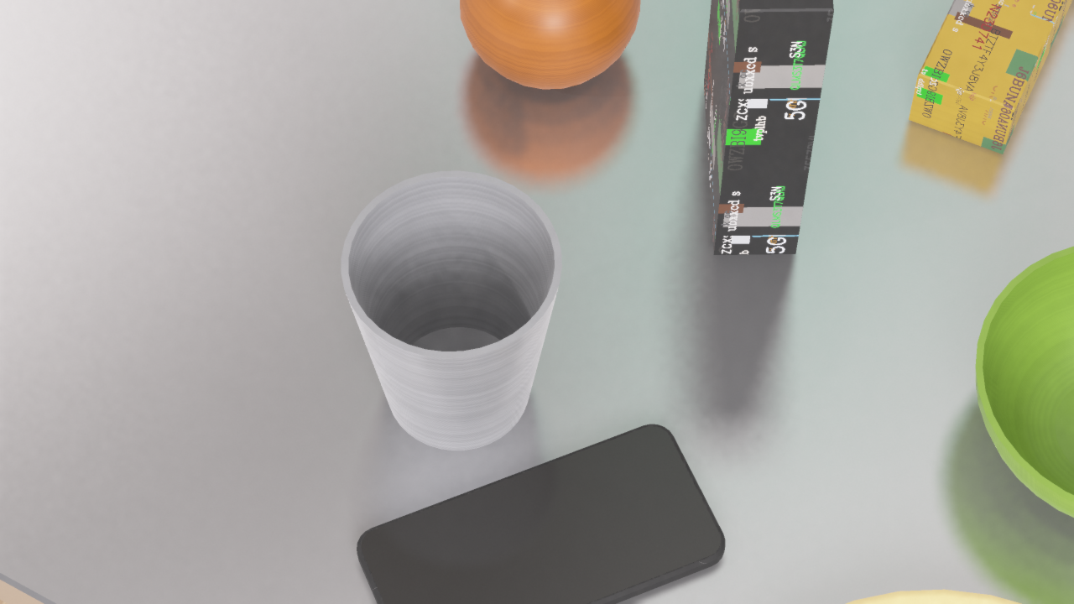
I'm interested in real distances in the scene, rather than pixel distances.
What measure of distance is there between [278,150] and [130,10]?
0.364ft

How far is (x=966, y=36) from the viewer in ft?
3.95

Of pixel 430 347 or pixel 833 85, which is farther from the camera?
pixel 833 85

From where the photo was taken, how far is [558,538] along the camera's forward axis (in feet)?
3.62

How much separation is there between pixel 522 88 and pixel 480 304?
5.32 inches

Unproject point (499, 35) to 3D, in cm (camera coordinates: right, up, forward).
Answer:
(-1.7, 12.0, 118.4)

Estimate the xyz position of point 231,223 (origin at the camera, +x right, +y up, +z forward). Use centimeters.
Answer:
(-13.9, 3.6, 119.5)

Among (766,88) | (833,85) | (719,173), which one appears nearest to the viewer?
(766,88)

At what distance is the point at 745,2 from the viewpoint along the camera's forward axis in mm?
1033

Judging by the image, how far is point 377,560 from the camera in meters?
1.10

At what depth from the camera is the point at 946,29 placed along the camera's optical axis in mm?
1206

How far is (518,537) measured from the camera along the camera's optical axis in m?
1.10

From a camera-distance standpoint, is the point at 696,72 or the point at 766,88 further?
the point at 696,72

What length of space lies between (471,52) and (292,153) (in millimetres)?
101

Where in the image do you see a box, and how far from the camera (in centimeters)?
[762, 118], 109.4 centimeters

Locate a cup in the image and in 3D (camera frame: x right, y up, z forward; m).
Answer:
(453, 296), at (-0.036, 0.002, 1.145)

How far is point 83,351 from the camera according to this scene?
3.807 ft

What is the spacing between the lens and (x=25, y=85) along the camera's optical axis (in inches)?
48.63

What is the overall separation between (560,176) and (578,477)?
0.526 ft
